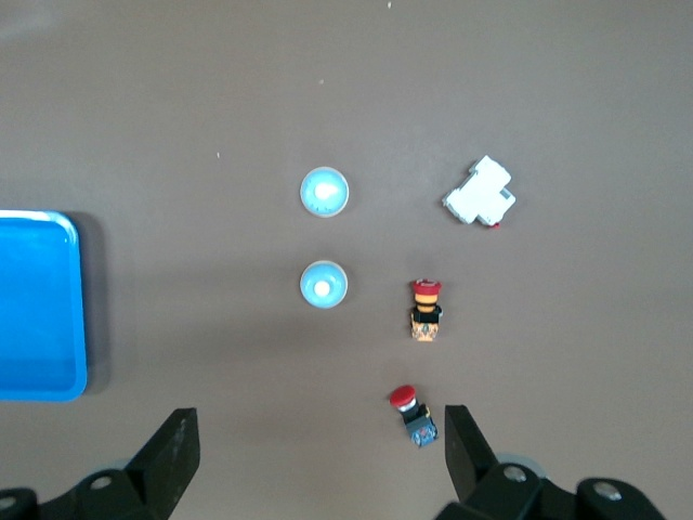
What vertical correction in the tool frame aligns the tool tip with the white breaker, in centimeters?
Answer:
The vertical component of the white breaker's offset from the gripper axis, in the wrist image, is 10.1cm up.
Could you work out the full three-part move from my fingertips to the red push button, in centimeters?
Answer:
Seen from the gripper's frame, the fingertips reach the red push button by moving 10.3cm to the right, 19.6cm down and 38.5cm forward.
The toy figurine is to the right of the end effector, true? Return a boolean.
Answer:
True
